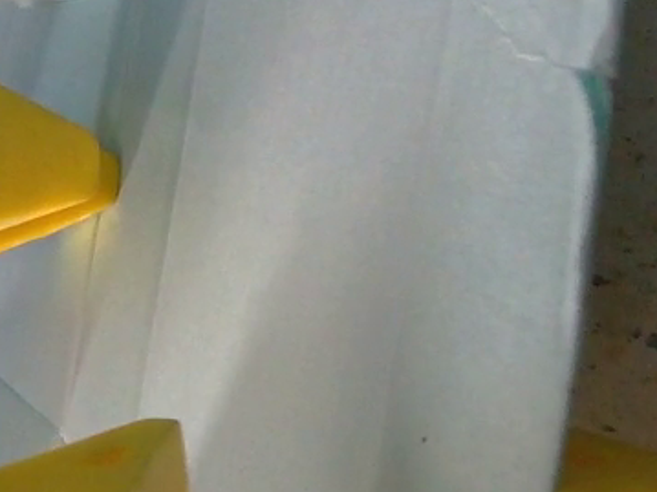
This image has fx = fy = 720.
Where along the depth axis is pixel (511, 388), counting from the camera (centimetres)?
=> 9.4 cm
Looking at this photo, is pixel (615, 397) or pixel (85, 225) farther from where the picture was taken?
=> pixel (85, 225)
Is the distance from the camera to pixel (429, 167) greater than the distance to pixel (167, 410)? (Y/N)
=> N
Quick check: how far is pixel (167, 410) from pixel (615, 397) (centimetres)?
=> 10.1 cm
Quick one: depth of pixel (150, 165) (centimetres)?
=> 18.3 cm
Work out how far pixel (0, 487) is from the camera's viewpoint. (Unit: centimetres)
=> 7.5 cm
